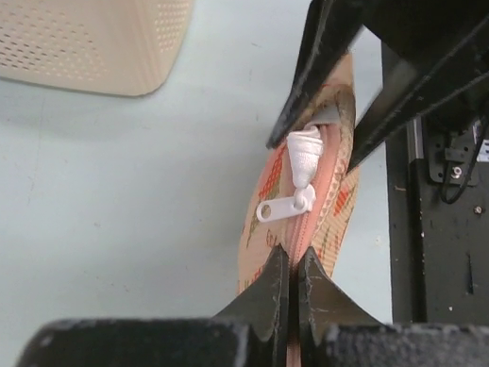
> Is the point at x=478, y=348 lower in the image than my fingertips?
Yes
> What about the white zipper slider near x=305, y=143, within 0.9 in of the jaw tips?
No
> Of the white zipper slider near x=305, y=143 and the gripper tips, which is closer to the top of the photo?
The white zipper slider near x=305, y=143
